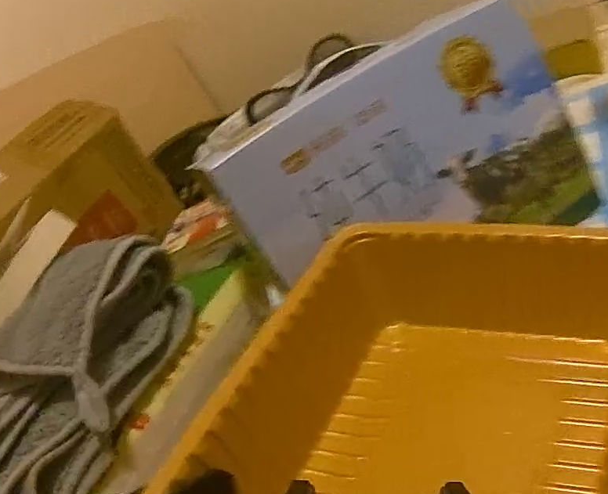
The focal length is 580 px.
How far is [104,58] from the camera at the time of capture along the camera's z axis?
1.27 m

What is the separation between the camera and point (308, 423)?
320 mm

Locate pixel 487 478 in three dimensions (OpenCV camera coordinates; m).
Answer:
(0.090, 0.113, 0.261)

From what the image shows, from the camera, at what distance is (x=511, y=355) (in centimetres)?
33.3

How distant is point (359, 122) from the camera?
0.39 metres

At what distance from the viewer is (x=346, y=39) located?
122.1cm

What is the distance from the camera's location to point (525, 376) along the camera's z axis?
31.4cm

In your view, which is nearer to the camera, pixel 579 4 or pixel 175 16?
pixel 579 4

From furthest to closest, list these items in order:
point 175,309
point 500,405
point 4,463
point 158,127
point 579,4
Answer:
1. point 158,127
2. point 579,4
3. point 175,309
4. point 4,463
5. point 500,405

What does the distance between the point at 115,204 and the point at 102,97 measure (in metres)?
0.46

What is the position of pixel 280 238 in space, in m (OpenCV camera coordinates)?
(-0.016, -0.006, 0.391)

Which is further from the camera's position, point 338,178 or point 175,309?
point 175,309

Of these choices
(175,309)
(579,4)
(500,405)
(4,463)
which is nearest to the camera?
(500,405)

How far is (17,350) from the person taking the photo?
1.205 feet

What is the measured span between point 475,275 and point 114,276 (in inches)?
10.14

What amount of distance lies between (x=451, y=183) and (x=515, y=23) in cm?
14.3

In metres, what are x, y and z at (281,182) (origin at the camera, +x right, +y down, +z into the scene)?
(-0.015, -0.043, 0.385)

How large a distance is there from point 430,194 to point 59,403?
0.983 feet

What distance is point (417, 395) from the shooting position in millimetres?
331

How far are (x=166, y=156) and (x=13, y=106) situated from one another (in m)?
0.37

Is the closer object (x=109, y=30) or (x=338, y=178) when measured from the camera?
(x=338, y=178)

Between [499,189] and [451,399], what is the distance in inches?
7.26

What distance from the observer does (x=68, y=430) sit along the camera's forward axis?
34.8cm
